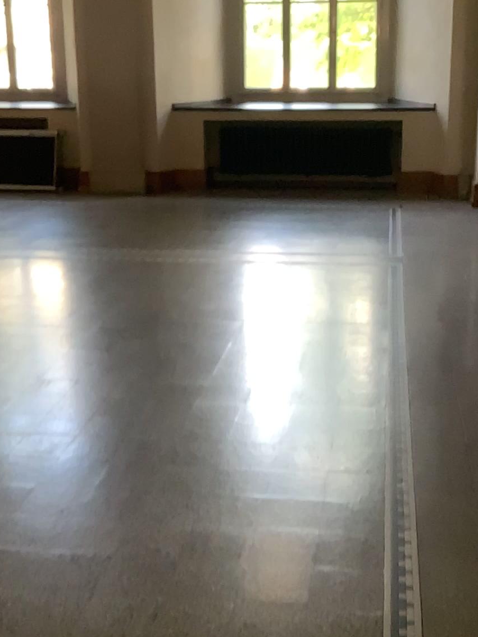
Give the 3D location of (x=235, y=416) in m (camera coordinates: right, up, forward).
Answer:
(-0.01, -0.39, 3.68)

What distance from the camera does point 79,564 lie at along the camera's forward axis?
271 centimetres

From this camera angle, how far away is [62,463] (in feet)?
10.9

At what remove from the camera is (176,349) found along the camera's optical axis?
14.6 feet

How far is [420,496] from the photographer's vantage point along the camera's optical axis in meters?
3.02

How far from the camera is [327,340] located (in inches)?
178

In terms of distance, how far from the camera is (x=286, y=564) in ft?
8.76

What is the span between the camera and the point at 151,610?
2.48 m

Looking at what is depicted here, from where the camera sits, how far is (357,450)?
133 inches

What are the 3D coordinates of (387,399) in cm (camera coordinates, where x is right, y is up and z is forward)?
(62, -34, 383)

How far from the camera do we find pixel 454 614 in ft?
7.93
